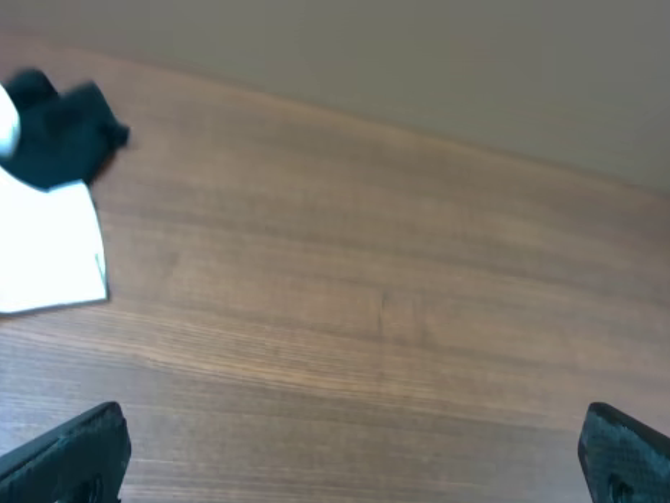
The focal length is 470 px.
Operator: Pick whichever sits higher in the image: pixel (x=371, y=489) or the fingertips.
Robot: the fingertips
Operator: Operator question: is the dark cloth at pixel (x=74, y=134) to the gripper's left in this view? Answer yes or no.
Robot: yes
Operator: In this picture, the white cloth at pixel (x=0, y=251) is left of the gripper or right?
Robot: left
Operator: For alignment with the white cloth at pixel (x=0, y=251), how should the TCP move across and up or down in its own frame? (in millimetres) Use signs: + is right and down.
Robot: [-236, 57]
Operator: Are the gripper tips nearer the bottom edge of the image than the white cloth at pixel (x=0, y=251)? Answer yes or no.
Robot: yes
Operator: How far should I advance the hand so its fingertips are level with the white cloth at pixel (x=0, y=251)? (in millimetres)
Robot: 206
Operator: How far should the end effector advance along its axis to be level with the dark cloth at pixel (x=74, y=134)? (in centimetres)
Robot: 33
